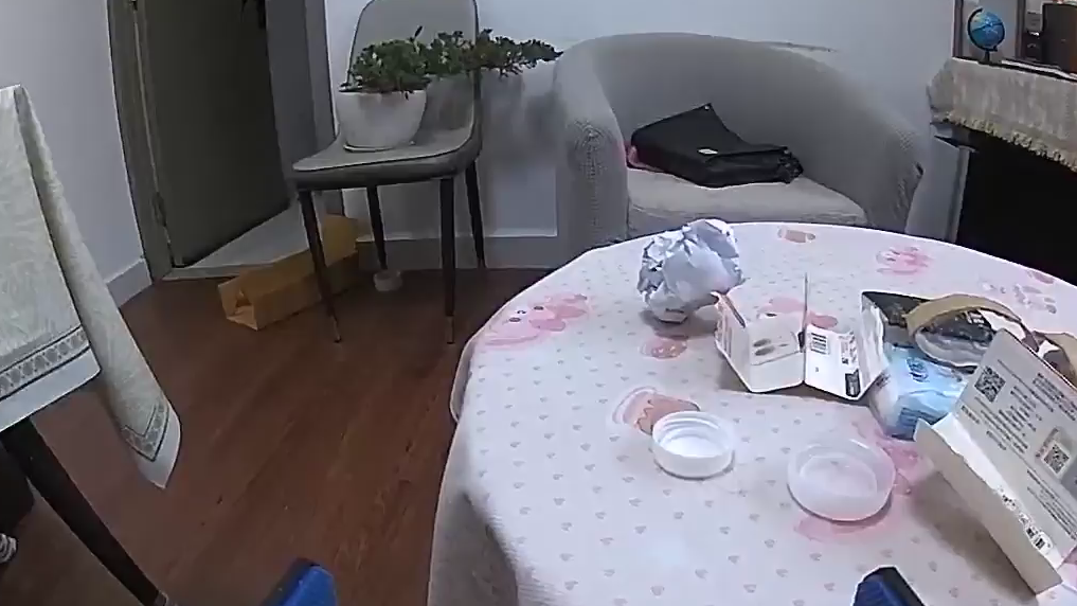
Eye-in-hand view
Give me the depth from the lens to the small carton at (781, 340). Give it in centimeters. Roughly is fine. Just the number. 32
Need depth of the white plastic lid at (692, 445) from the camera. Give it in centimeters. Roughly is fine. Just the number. 25
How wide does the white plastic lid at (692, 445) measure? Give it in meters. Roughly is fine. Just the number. 0.03
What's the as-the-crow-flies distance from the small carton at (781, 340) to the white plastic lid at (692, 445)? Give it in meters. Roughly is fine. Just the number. 0.10
